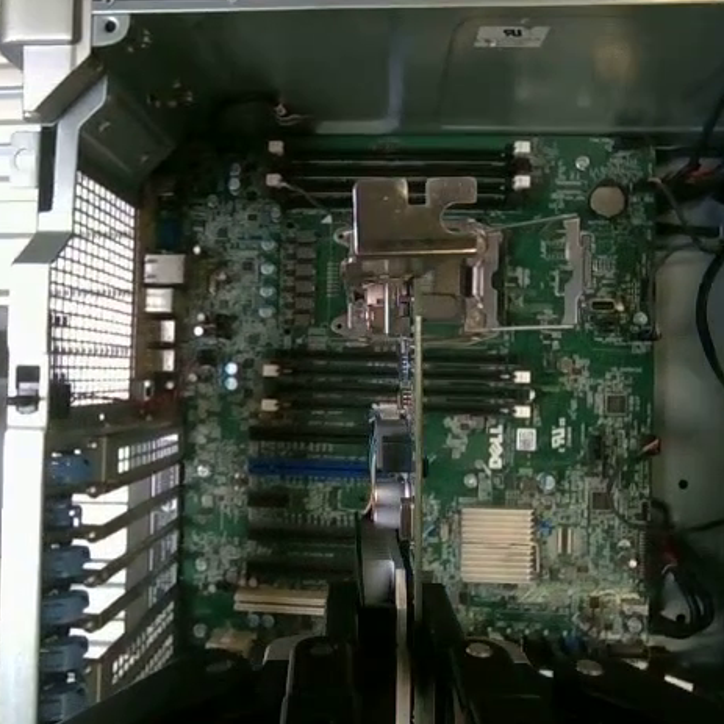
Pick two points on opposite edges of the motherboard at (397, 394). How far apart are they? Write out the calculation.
True size ≈ 28.7 cm
Endpoints: (177, 397), (651, 391)
Size in the image = √((651 − 177)² + (397 − 391)²) = 474 px
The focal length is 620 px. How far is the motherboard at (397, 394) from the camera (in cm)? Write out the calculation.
Depth = focal length × true size / size in the image = 620 × 28.7 / 474 = 37.5 cm
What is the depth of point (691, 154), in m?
0.367
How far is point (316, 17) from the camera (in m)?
0.260
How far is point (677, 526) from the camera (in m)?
0.367
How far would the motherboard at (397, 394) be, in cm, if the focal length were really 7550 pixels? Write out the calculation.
Depth = focal length × true size / size in the image = 7550 × 28.7 / 474 = 457.1 cm
